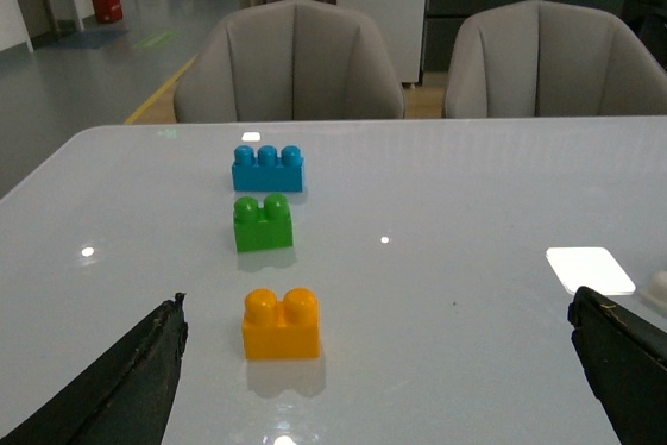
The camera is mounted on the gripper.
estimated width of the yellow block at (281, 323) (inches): 2.4
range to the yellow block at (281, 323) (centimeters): 38.3
